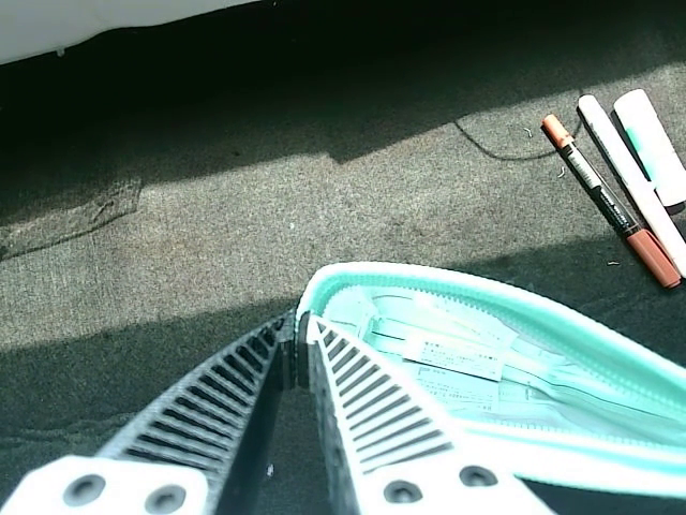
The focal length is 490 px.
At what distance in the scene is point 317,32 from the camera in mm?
265

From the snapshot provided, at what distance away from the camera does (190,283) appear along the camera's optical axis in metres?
0.266

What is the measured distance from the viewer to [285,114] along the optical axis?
0.266 metres

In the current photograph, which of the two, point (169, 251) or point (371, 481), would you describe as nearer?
point (371, 481)

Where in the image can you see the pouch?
(482, 366)

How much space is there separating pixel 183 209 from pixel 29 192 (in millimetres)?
85

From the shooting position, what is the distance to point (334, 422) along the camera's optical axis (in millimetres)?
98

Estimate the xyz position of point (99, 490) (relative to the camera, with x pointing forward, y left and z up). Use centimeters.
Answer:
(7.1, 3.4, -3.5)

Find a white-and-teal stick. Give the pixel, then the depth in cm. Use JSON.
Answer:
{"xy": [651, 145], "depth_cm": 25.9}

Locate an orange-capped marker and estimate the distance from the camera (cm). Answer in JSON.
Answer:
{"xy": [608, 205], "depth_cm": 26.2}

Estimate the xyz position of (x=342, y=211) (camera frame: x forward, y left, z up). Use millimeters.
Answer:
(266, -6, 20)

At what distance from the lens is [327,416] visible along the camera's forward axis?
106mm

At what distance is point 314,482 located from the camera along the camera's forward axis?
25.4cm

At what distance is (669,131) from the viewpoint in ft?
0.854

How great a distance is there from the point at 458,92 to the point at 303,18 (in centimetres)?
9.3

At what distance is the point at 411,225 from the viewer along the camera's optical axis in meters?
0.265

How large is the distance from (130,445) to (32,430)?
0.221 metres

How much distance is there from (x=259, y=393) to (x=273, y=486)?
182 millimetres

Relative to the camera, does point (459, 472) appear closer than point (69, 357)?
Yes

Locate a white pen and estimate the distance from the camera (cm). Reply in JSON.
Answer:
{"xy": [632, 182], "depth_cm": 26.1}
